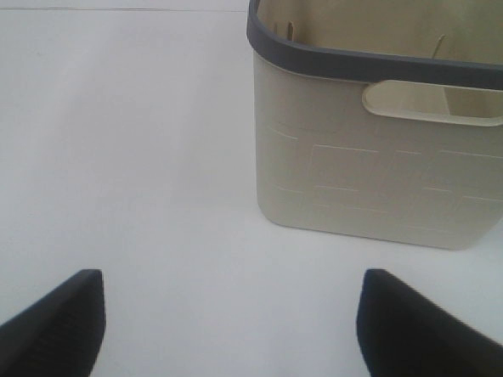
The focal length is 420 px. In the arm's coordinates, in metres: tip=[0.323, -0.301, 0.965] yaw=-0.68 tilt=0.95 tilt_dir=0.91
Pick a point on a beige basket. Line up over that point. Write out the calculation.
Beige basket: pixel (367, 153)
Where the gripper would land: below the image
Offset right in the image ≈ 0.101 m
Offset up in the image ≈ 0.154 m
Image right, in the arm's axes = (cos(yaw), sin(yaw)) = (cos(-0.68), sin(-0.68)) = (0.778, -0.629)
Image up, in the arm's axes = (-sin(yaw), cos(yaw)) = (0.629, 0.778)
Move = offset right · image right + offset up · image up = 0.101 · (0.778, -0.629) + 0.154 · (0.629, 0.778) = (0.175, 0.056) m
Goal = tip + move = (0.323, -0.301) + (0.175, 0.056) = (0.498, -0.245) m
Length of the move = √(0.175² + 0.056²) = 0.184 m
Lined up before the move (within 0.02 m)? 0.184 ≥ 0.02, so no
